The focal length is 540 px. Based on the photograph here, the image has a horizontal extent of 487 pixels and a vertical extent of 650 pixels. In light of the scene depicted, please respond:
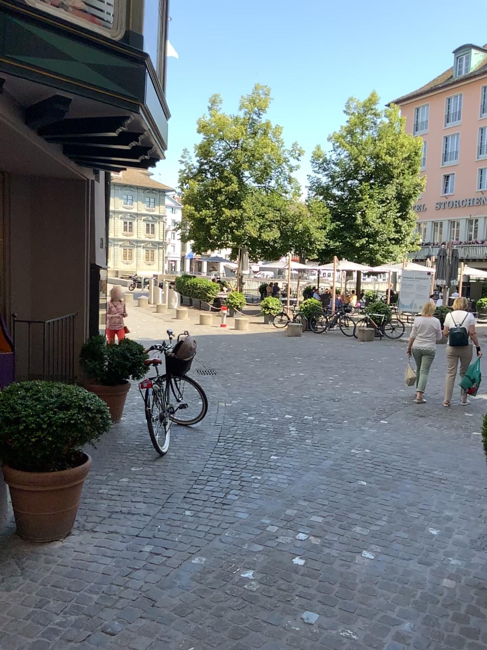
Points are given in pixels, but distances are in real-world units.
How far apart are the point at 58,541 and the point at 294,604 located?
1.59m

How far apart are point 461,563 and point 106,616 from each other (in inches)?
85.0

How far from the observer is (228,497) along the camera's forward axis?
4.34m

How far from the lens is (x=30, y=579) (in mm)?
3049

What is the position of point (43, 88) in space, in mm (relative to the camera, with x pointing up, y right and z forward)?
(1678, -1445, 3879)

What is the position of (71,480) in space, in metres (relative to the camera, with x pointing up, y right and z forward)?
(-1.00, -1.11, 3.45)

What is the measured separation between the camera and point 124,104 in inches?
170

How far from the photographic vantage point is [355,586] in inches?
121

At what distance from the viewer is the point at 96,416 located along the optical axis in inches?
142

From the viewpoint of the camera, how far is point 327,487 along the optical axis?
4.61 m

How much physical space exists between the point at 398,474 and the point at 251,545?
200cm

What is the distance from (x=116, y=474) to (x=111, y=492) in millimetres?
415

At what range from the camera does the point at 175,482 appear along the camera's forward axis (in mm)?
4641

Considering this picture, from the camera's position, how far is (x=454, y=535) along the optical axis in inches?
149

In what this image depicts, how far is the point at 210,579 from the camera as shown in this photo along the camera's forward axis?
310 cm

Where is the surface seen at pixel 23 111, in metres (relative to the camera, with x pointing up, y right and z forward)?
(1.66, -1.74, 4.24)
